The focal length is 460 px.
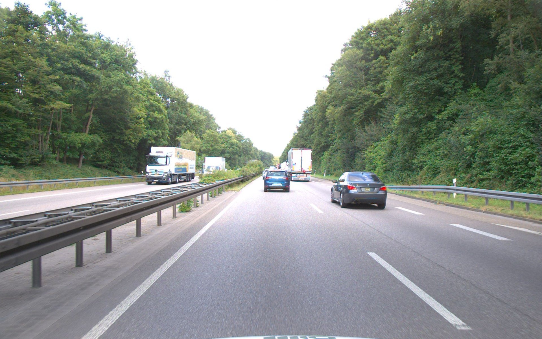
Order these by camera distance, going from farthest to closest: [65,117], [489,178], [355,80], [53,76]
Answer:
[355,80] → [65,117] → [53,76] → [489,178]

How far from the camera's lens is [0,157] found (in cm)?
3457

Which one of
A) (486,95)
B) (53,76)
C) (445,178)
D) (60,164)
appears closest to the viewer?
(445,178)

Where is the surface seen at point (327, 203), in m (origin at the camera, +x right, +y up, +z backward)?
(2.32, -1.59, -20.51)

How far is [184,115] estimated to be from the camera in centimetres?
7692

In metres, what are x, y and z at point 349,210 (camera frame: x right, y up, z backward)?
(2.81, -1.59, -17.35)

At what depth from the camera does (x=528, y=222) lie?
14.3 metres

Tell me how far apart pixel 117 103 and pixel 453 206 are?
46404 millimetres

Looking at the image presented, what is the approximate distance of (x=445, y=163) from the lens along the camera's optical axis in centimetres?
2958

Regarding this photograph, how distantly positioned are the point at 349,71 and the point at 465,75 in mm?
22187

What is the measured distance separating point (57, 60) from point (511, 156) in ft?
118

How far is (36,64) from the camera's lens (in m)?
36.6

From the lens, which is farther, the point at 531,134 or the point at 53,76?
the point at 53,76

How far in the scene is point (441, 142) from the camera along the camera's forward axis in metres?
31.3

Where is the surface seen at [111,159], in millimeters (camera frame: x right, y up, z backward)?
(-21277, 905, -58970)

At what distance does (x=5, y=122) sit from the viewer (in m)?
34.9

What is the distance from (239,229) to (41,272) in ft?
17.3

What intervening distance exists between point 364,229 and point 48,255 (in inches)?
320

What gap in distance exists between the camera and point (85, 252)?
8885 mm

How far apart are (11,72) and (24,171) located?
7839 millimetres

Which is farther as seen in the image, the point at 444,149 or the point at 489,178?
the point at 444,149

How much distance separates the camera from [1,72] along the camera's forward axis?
112 feet

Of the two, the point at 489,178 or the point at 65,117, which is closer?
the point at 489,178
